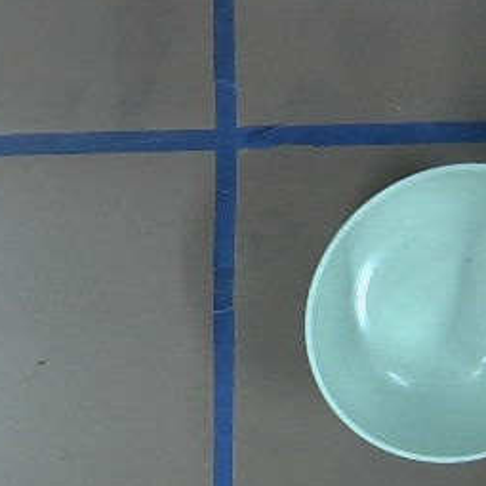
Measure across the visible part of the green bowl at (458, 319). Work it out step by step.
Real span ≈ 13.5 cm
Edge pixels: (458, 164), (458, 462)
Apparent span = 462 - 164 = 298 px
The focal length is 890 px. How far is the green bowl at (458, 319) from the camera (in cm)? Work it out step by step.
Distance = focal length · real span / apparent span = 890 · 13.5 / 298 = 40.3 cm
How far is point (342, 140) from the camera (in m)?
0.427
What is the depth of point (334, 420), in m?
0.464
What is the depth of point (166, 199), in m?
0.435
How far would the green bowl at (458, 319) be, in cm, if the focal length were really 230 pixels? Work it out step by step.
Distance = focal length · real span / apparent span = 230 · 13.5 / 298 = 10.4 cm
